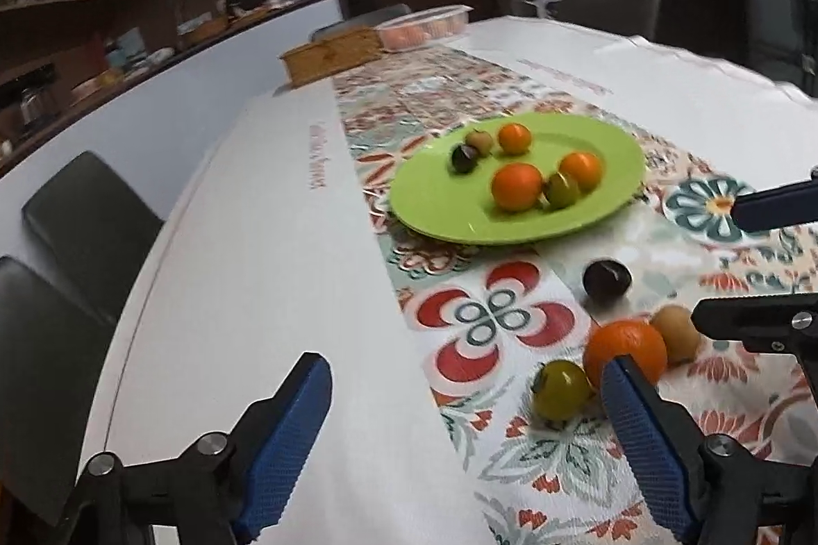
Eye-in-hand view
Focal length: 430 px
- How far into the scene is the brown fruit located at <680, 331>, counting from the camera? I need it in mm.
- roughly 187 millimetres
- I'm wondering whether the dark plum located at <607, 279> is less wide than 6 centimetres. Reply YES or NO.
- YES
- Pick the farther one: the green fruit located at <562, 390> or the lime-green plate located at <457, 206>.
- the lime-green plate
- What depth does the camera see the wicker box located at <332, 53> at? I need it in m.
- roughly 0.99 metres
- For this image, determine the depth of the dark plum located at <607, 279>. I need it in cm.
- roughly 23 centimetres
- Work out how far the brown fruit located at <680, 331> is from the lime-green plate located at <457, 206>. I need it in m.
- roughly 0.21 metres
